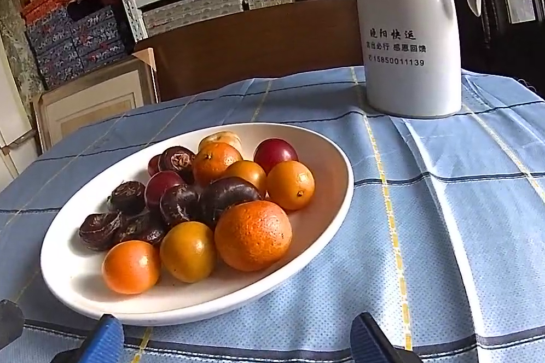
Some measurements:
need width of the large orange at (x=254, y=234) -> 1.8 in
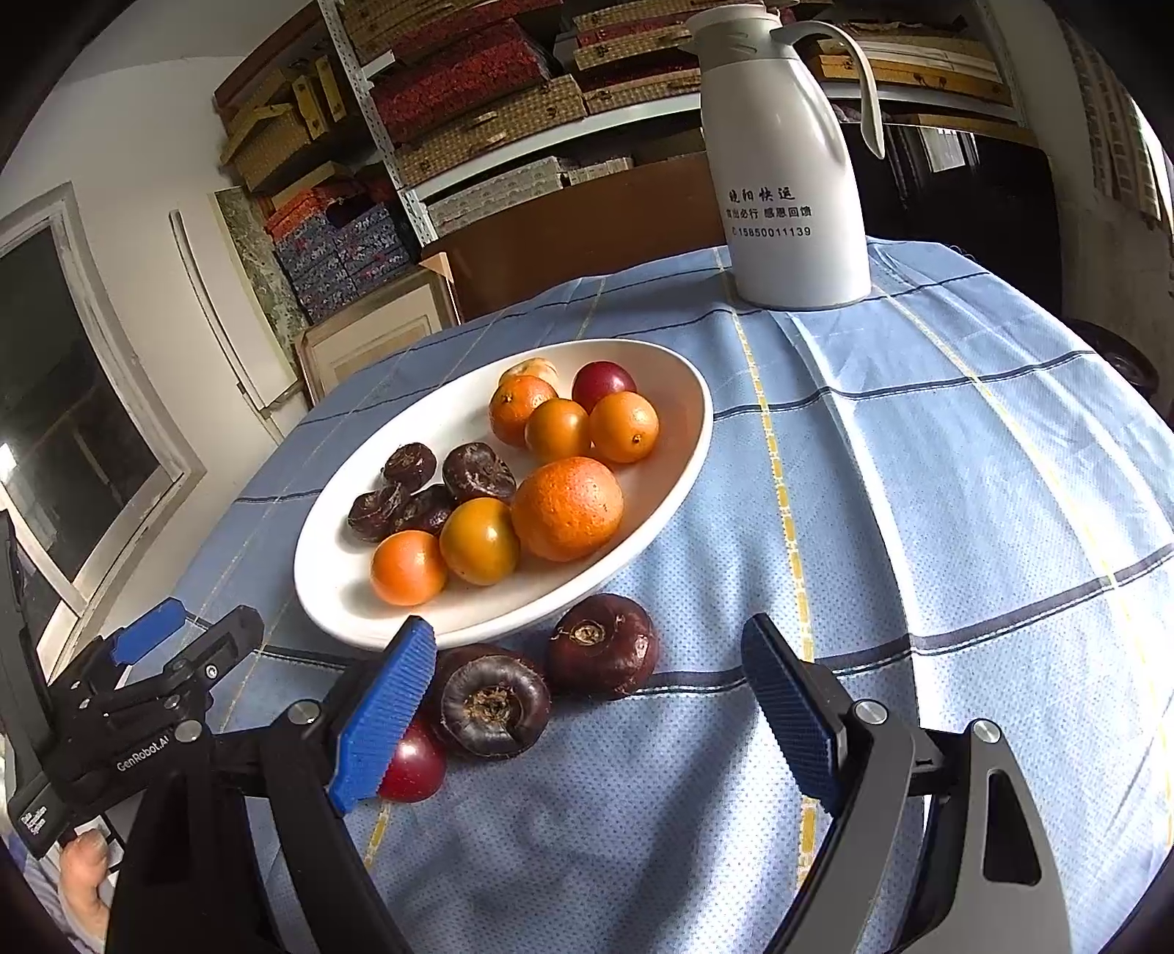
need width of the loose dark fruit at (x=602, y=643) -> 1.6 in
